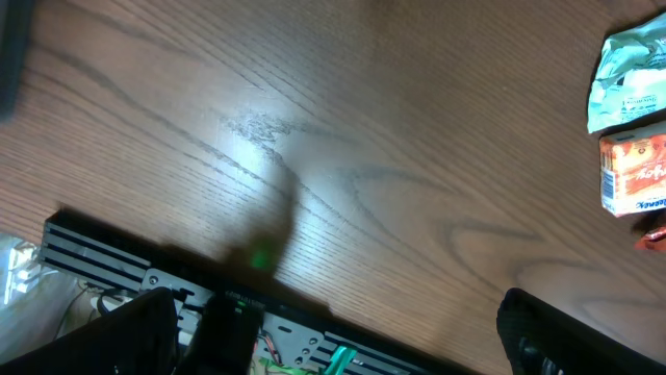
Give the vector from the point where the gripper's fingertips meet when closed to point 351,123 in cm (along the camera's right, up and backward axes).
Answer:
(1.5, 9.0, -19.9)

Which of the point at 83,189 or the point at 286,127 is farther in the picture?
the point at 83,189

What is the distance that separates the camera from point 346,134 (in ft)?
0.980

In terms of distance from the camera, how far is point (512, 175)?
31.2cm

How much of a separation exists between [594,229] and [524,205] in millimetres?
81

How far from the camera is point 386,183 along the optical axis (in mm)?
319

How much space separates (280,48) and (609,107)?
265 millimetres

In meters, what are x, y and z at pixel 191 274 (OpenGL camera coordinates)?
(-0.150, -0.090, -0.352)

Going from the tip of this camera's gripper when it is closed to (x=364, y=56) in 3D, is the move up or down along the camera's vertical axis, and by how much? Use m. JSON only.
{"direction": "up", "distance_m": 0.139}

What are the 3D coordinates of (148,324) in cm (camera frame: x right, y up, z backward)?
(-4.6, -3.4, -8.3)

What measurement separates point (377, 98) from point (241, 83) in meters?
0.114

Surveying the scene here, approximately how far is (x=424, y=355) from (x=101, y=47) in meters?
0.471

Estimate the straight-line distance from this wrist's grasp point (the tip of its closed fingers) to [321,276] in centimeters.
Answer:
28.3

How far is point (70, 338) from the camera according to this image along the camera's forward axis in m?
0.065

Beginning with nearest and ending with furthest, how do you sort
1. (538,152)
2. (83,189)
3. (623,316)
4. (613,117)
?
(613,117)
(538,152)
(83,189)
(623,316)

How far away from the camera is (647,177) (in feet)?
0.918

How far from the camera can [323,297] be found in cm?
38.5

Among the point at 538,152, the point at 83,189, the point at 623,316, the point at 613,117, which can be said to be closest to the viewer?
the point at 613,117

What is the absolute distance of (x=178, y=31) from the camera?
0.868 feet

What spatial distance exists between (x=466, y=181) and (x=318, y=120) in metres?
0.149

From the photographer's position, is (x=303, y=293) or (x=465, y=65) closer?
(x=465, y=65)

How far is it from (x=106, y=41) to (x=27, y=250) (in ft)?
0.855

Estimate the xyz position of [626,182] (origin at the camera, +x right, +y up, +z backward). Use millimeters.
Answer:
(249, 5, -285)

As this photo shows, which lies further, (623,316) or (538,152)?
(623,316)

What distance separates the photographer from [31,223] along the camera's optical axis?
348 mm

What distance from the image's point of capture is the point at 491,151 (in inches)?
11.91

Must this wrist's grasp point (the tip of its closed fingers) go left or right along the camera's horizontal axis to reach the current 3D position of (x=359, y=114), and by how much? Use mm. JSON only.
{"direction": "right", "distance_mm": 22}
